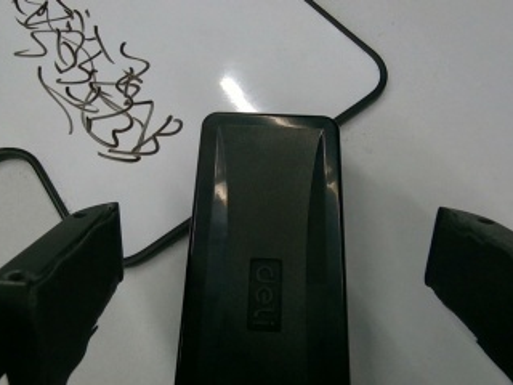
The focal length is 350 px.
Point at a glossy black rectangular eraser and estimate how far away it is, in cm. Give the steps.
Pixel: (263, 331)
Opposite edges: (189, 249), (342, 249)
Apparent size = 342 - 189 = 153 px
Actual size ~ 4.7 cm
Depth = focal length * actual size / apparent size = 350 * 4.7 / 153 = 10.8 cm
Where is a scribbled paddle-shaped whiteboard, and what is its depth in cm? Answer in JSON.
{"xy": [113, 72], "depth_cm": 17.2}
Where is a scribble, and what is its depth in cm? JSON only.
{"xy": [90, 97], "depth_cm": 16.7}
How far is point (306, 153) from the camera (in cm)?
11.9
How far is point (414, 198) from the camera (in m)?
0.14
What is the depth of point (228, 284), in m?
0.10
